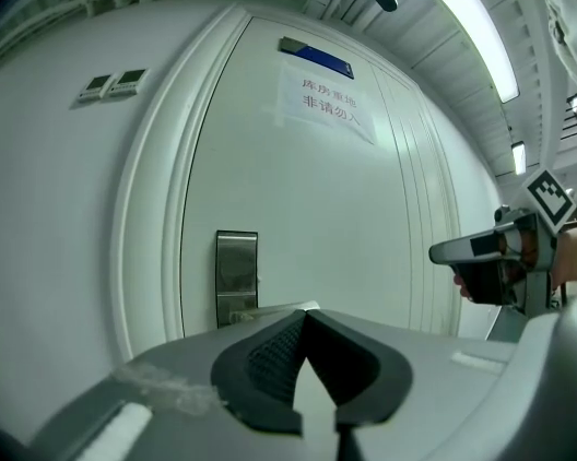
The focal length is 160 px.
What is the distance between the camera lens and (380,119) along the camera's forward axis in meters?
0.451

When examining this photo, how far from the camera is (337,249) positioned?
1.134ft

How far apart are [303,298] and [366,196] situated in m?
0.290

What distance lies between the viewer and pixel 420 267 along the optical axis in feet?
1.410

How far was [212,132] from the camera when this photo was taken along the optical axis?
0.281 m

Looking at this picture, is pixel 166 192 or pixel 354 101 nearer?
pixel 166 192

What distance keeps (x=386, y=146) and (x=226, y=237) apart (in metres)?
0.527

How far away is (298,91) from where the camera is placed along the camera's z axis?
0.357 meters

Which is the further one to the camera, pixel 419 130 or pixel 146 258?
pixel 419 130

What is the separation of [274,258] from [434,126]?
1048mm

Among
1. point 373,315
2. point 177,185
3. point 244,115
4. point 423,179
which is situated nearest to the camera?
point 177,185

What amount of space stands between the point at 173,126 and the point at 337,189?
36.3 cm

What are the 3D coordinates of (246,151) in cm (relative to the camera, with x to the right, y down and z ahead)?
(-8.4, -15.6, 30.1)

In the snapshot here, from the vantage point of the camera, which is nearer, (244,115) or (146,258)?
(146,258)

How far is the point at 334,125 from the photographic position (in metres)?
0.382

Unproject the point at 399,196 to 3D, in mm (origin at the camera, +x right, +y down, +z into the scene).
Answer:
(333, -102, 429)

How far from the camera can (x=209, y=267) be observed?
0.259 meters

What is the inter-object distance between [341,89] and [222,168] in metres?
0.467

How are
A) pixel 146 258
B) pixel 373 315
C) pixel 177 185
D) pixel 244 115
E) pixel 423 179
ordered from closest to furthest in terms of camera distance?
pixel 146 258
pixel 177 185
pixel 244 115
pixel 373 315
pixel 423 179

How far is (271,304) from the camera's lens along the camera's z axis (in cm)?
29.2

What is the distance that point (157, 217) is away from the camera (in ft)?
0.751

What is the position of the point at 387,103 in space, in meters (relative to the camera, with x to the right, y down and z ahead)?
(0.387, -0.504, 0.485)

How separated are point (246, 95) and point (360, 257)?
462 mm
